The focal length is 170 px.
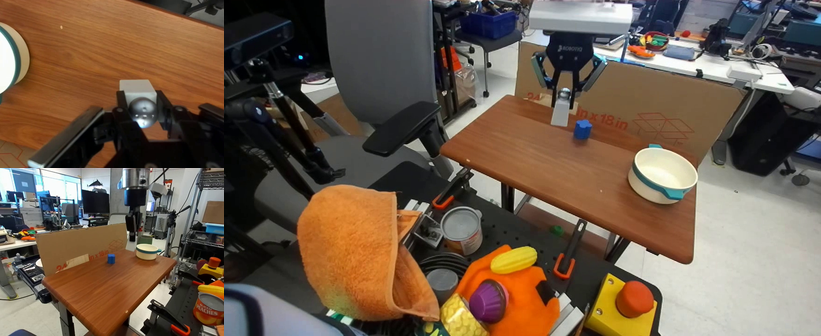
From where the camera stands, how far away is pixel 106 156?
36.5 centimetres

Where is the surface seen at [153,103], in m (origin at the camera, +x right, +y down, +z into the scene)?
(0.035, 0.017, 0.145)

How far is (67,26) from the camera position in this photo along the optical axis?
0.296 m

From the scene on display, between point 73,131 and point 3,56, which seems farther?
point 3,56

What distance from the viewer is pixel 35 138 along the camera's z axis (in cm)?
36.2

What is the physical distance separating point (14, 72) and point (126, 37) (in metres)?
0.193

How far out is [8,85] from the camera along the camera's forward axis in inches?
10.76

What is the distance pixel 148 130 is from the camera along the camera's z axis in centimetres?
34.6

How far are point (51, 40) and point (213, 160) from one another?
0.298m

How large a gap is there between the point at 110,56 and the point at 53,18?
4.61 inches

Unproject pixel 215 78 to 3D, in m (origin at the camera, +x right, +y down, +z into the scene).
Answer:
(0.189, -0.010, 0.312)

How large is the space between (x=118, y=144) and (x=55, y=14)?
0.262 m

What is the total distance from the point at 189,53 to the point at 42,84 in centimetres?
27.5

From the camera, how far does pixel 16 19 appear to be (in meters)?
0.297

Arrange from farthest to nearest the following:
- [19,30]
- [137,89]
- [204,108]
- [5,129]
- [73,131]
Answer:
[5,129]
[19,30]
[137,89]
[204,108]
[73,131]

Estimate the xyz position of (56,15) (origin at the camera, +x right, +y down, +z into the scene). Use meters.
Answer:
(-0.095, -0.117, 0.292)

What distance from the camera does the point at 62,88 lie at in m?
0.328

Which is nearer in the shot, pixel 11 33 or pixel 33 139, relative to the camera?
pixel 11 33

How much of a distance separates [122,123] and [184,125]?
0.036 m

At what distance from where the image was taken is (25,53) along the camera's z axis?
29.6cm

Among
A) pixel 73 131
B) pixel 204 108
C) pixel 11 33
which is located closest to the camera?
pixel 73 131

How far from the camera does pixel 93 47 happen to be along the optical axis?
30.4cm
